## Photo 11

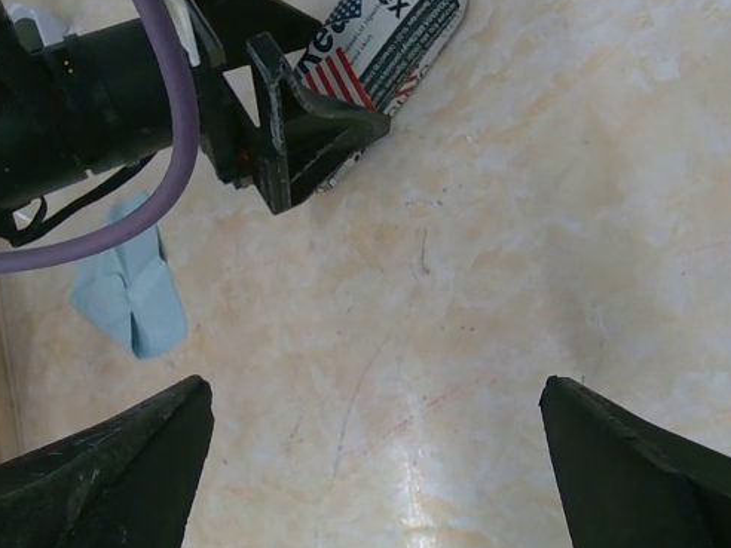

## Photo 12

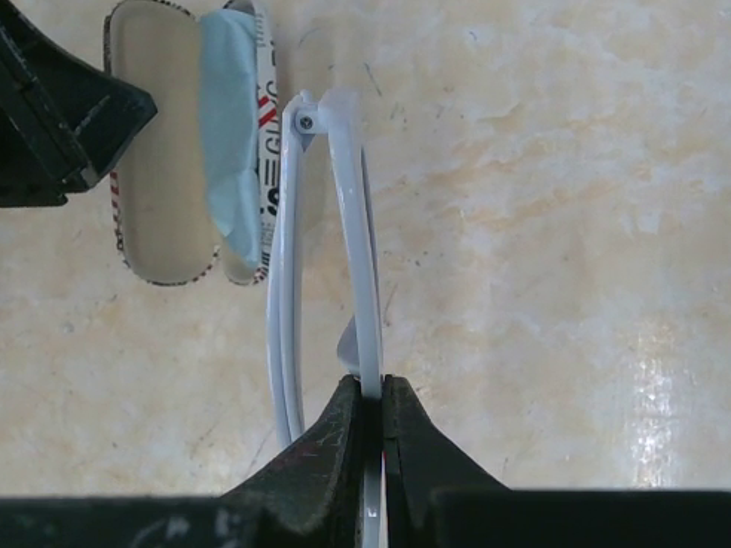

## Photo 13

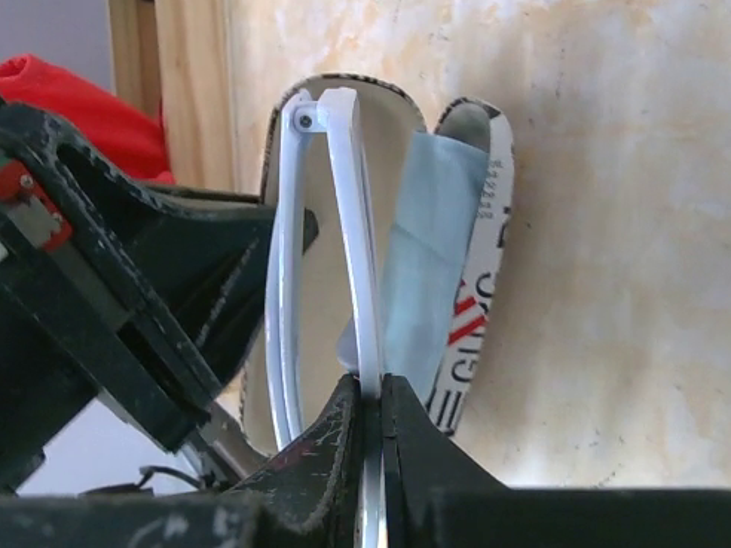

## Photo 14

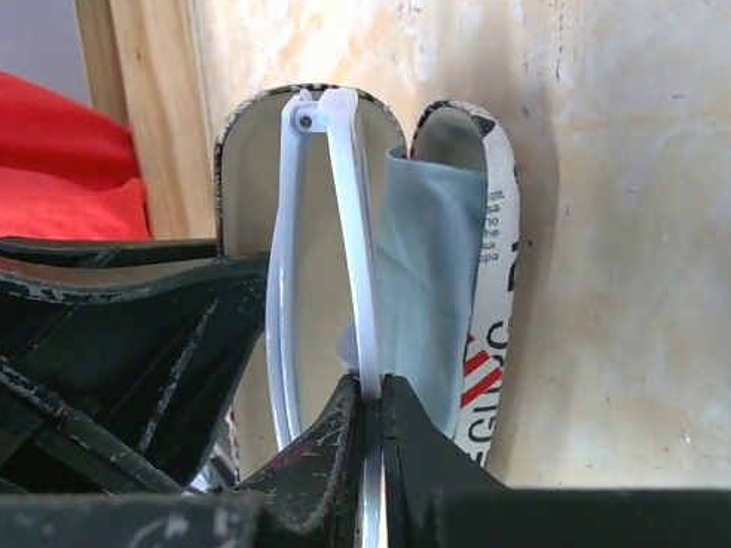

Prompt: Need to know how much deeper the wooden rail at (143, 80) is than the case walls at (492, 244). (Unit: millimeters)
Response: By about 266 mm.

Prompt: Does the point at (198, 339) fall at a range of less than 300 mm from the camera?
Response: Yes.

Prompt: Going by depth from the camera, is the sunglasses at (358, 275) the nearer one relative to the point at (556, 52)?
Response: Yes.

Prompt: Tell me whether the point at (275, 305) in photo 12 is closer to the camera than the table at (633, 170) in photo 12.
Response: Yes.

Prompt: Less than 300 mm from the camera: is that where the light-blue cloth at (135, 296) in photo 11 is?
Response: No.

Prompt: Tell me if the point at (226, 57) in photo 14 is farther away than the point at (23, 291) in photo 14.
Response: Yes.

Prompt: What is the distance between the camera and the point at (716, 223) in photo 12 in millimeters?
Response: That's 309 mm.

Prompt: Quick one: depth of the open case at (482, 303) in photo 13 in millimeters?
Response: Roughly 183 mm from the viewpoint.

